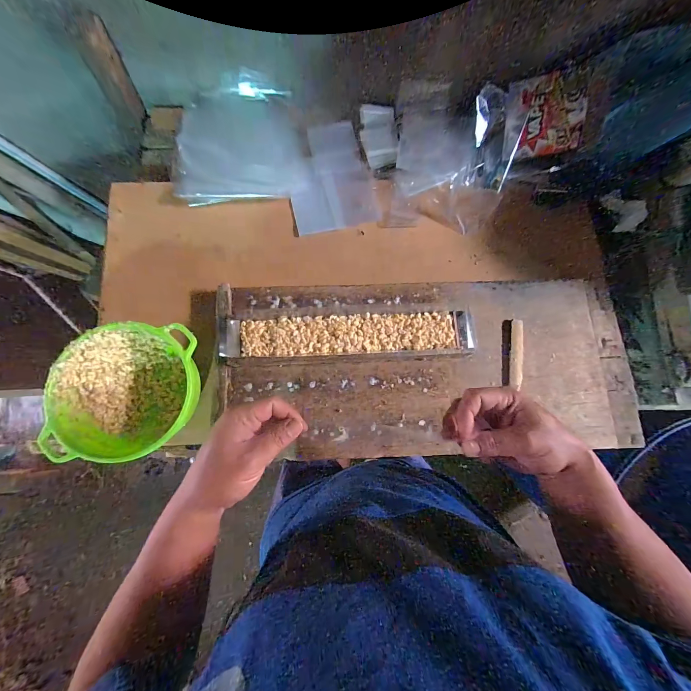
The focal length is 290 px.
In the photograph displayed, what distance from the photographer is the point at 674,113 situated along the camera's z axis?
536 mm

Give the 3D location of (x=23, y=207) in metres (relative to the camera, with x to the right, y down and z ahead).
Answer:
(-1.006, -0.433, 0.921)

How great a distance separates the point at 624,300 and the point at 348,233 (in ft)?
2.021

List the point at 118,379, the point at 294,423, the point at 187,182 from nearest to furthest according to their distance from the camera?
the point at 294,423
the point at 118,379
the point at 187,182

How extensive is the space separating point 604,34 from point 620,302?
489mm

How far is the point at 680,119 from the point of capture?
533 millimetres

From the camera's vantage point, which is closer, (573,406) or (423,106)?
(573,406)

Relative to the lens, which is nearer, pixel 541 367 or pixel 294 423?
pixel 294 423

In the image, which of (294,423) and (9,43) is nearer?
(294,423)

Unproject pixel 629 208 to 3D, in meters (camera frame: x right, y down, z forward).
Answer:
(0.588, -0.283, 0.609)

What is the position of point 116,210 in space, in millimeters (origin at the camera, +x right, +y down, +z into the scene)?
(-458, -269, 588)

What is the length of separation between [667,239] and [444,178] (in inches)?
17.97

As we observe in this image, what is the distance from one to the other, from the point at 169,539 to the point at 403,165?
0.738 m

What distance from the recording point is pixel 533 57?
0.530m

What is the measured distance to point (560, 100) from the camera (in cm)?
55.2

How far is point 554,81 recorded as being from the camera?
54.1 centimetres

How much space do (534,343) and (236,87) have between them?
80.3cm

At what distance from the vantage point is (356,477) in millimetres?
413

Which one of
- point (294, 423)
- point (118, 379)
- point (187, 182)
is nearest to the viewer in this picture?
point (294, 423)

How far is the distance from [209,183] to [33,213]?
0.805 m

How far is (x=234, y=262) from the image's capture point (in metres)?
0.580

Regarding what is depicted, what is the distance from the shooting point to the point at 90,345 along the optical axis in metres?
0.467

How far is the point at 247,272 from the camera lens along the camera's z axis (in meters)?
0.574
